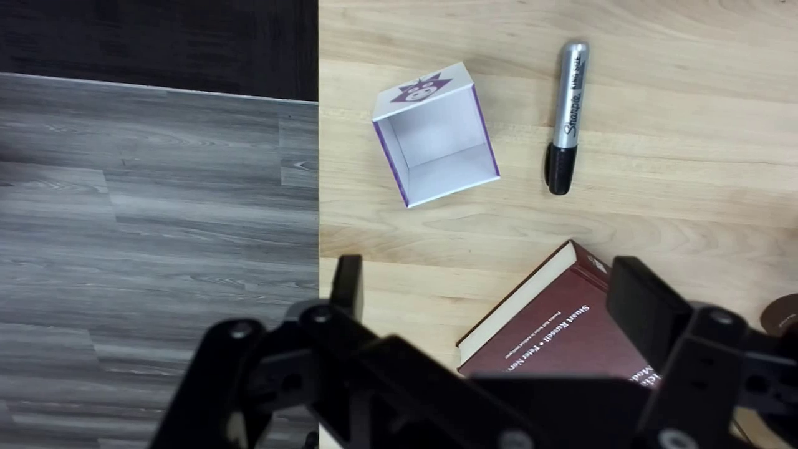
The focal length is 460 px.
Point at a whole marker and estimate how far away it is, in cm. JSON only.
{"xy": [568, 106], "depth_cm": 40.1}
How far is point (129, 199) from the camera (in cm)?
149.2
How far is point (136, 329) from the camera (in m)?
1.795
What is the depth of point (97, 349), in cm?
185.9
